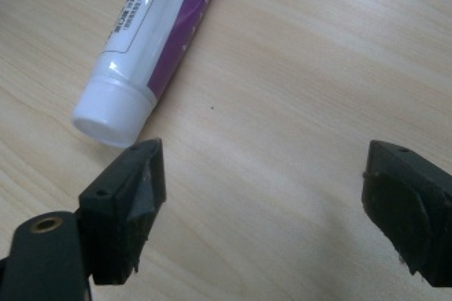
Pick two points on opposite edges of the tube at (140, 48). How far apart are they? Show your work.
True span: about 3.1 cm
Edges: (111, 34), (175, 65)
Span in the image = sqrt((175 - 111)^2 + (65 - 34)^2) = 71 px
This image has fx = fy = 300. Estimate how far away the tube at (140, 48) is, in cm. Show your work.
Depth = focal length * true span / span in the image = 300 * 3.1 / 71 = 13.1 cm
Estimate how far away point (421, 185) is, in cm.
7.1
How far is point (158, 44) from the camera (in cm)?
13.4
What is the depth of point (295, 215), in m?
0.125
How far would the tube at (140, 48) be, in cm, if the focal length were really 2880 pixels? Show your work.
Depth = focal length * true span / span in the image = 2880 * 3.1 / 71 = 125.7 cm
